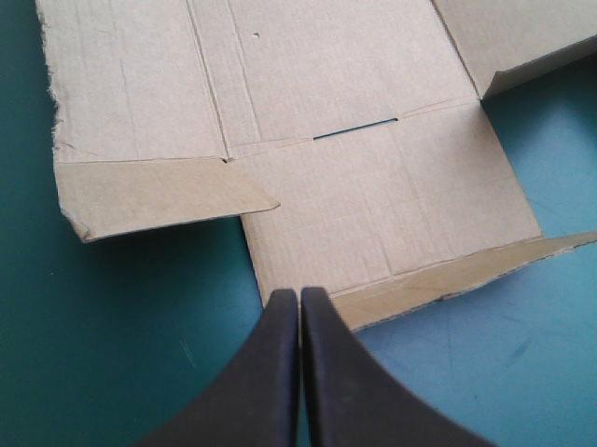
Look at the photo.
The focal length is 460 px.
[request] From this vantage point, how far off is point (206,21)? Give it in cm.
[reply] ~33.8 centimeters.
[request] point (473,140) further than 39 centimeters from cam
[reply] No.
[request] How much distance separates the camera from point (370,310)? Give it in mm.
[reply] ~241 millimeters.
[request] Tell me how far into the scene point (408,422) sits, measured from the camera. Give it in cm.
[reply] ~6.2 centimeters.
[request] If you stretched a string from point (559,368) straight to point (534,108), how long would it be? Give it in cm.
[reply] ~16.9 centimeters.
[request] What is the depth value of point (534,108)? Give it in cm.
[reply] ~31.9 centimeters.
